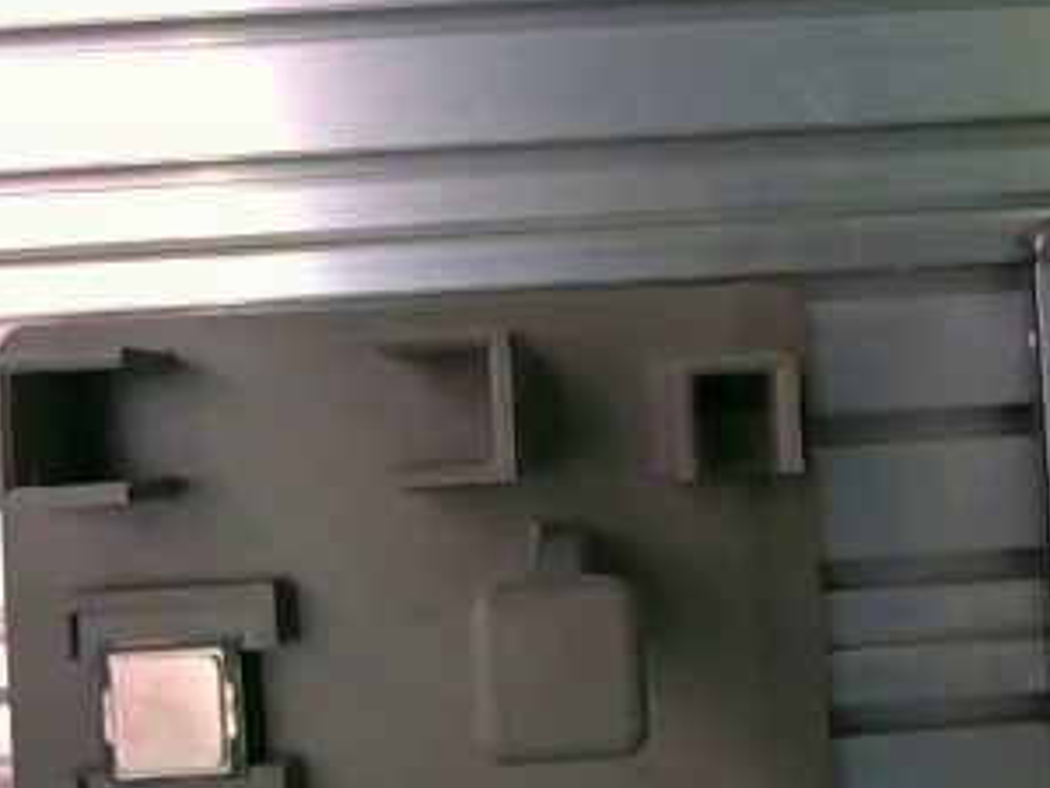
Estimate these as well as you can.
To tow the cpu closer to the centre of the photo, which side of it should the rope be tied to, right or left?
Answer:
Right
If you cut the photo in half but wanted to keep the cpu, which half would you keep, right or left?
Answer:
Left
